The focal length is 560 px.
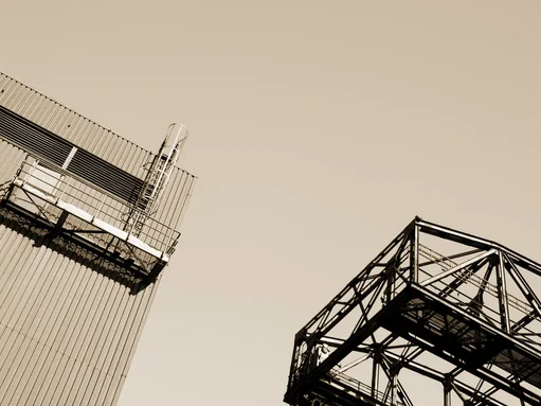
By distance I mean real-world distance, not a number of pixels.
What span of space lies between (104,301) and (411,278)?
925 cm

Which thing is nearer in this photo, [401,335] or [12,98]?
[401,335]

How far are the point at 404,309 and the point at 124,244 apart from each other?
904 cm

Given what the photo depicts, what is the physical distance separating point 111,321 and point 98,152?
21.6 feet

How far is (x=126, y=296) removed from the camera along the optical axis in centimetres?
1774

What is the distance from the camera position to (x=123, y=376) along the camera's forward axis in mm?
16236

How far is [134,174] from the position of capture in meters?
20.7

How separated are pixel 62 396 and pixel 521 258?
13.2m

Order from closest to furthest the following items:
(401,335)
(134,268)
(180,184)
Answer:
(401,335) < (134,268) < (180,184)

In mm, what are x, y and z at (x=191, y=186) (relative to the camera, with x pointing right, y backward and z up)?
(-3062, -21635, 653)

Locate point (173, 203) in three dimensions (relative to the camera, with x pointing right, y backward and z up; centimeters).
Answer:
(-360, -2073, 0)

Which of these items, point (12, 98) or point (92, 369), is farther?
point (12, 98)

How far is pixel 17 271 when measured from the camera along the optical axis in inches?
639

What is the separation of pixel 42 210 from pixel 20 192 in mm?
919

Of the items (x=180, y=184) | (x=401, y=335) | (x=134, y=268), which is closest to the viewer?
(x=401, y=335)

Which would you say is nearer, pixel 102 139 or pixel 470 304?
pixel 470 304

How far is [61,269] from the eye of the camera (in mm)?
17042

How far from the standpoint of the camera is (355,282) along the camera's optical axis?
54.5 ft

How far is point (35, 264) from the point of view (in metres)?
16.7

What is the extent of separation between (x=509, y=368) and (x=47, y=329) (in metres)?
13.0

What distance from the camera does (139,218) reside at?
764 inches

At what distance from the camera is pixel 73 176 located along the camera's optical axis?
63.3 feet

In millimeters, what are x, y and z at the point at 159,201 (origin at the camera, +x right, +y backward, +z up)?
(-4018, -20271, 38)
